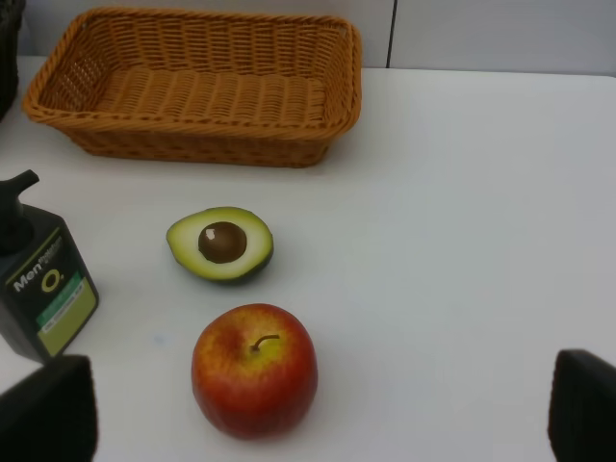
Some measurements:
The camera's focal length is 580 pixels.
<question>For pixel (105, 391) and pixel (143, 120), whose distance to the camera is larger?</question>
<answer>Pixel (143, 120)</answer>
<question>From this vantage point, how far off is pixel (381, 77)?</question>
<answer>66.2 centimeters</answer>
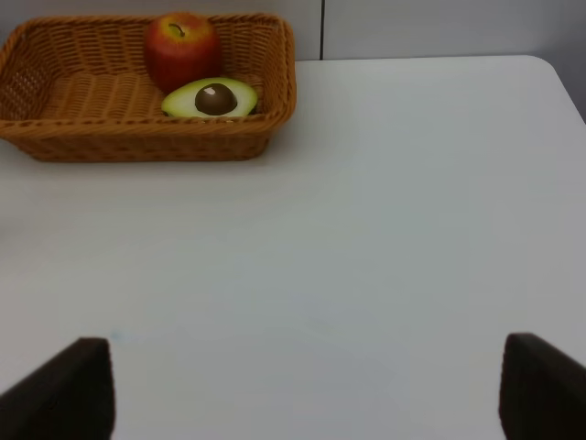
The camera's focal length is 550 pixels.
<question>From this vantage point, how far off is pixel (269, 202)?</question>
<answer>51.5 centimeters</answer>
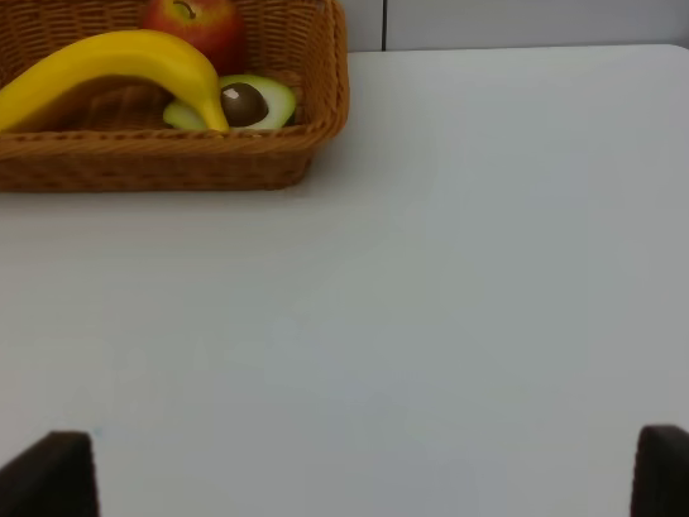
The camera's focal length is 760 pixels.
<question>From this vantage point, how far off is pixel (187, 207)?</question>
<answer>50.0 centimeters</answer>
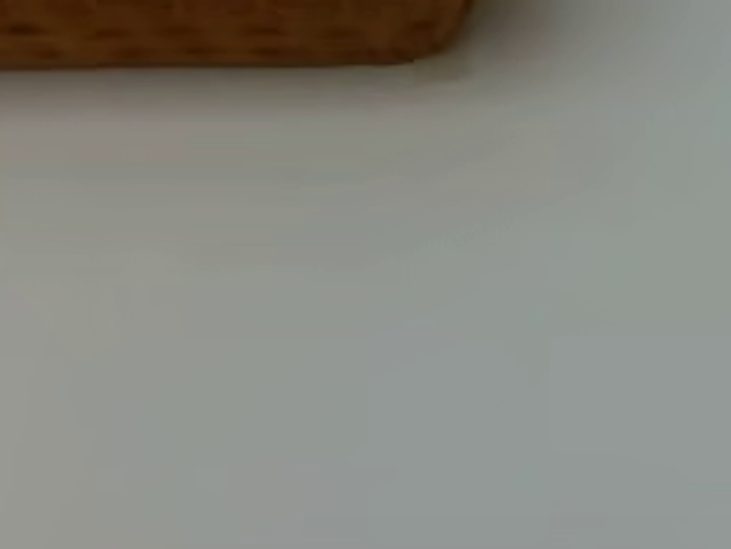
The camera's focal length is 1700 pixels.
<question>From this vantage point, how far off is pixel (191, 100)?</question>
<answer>50.8 centimeters</answer>
